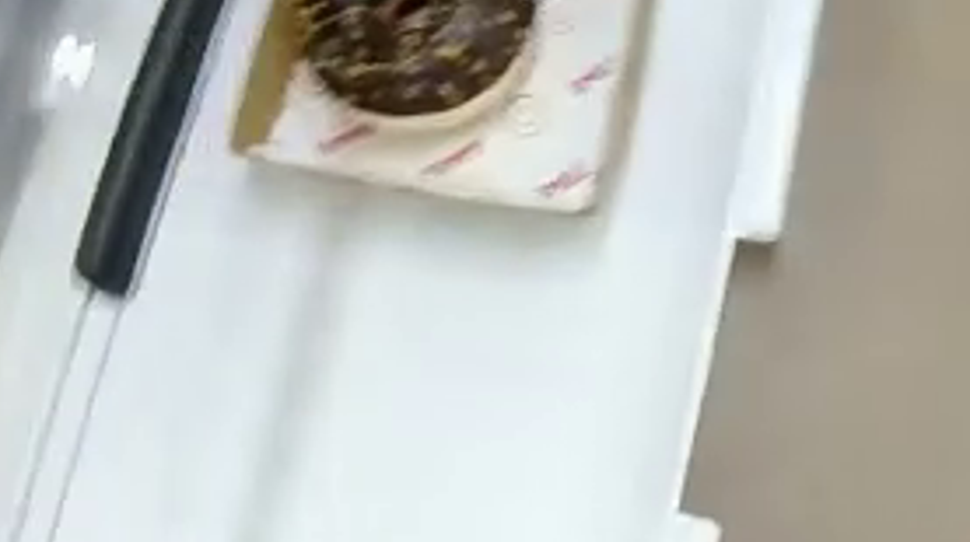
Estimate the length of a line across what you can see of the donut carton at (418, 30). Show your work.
Actual size ~ 14.6 cm
Edges: (271, 8), (641, 65)
Size in pixels = sqrt((641 - 271)**2 + (65 - 8)**2) = 374 px
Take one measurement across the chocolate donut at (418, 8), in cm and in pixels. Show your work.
Actual size ~ 8.8 cm
Edges: (302, 13), (534, 13)
Size in pixels = 534 - 302 = 232 px
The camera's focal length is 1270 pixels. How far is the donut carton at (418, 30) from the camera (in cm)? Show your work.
Depth = focal length * actual size / size in pixels = 1270 * 14.6 / 374 = 49.6 cm
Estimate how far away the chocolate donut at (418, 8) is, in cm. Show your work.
Depth = focal length * actual size / size in pixels = 1270 * 8.8 / 232 = 48.2 cm
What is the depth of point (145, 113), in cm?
27.3
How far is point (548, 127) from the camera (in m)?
0.470
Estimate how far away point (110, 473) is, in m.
0.443
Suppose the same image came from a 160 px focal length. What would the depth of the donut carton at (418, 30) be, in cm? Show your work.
Depth = focal length * actual size / size in pixels = 160 * 14.6 / 374 = 6.2 cm
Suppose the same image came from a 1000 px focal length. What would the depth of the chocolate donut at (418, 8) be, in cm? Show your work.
Depth = focal length * actual size / size in pixels = 1000 * 8.8 / 232 = 37.9 cm
